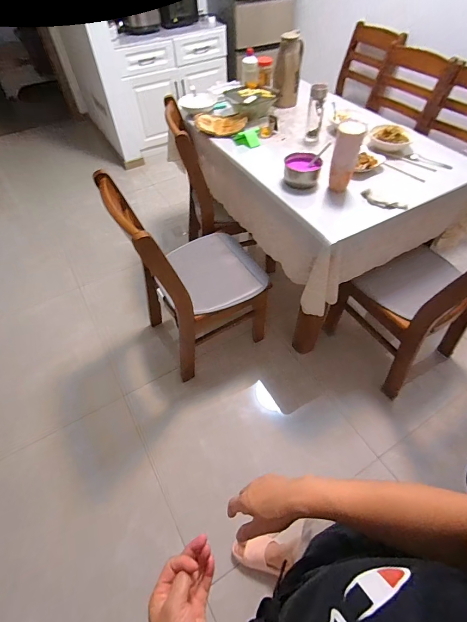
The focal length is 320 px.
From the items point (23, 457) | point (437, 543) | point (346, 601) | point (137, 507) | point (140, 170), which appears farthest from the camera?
point (140, 170)

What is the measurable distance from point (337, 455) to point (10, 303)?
1.992m

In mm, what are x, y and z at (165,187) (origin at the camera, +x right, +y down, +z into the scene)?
(-536, -967, 2536)

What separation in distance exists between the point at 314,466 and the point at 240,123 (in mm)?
1536

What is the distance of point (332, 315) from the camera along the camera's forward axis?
1.542 metres

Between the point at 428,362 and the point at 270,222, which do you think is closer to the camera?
the point at 270,222

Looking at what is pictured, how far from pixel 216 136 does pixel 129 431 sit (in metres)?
1.336

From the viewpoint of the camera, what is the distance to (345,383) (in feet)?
5.426

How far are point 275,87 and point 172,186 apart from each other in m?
1.206

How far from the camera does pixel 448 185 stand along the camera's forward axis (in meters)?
1.218

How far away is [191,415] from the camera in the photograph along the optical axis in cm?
144.2

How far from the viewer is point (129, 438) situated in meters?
1.375

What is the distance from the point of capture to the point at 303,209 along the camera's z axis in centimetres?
120.4

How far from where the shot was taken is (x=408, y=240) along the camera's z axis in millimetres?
1257

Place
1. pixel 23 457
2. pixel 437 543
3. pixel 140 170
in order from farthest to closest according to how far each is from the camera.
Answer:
pixel 140 170
pixel 23 457
pixel 437 543

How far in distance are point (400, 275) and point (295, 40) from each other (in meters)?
1.144

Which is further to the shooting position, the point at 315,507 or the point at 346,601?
the point at 315,507

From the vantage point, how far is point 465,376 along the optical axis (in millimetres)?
1520

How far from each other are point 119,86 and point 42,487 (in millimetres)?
2565

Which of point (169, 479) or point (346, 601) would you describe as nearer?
point (346, 601)

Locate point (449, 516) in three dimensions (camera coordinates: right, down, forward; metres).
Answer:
(0.210, 0.200, 0.315)

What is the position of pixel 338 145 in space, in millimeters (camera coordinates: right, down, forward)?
(340, -534, 1044)

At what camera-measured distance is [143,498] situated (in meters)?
1.217
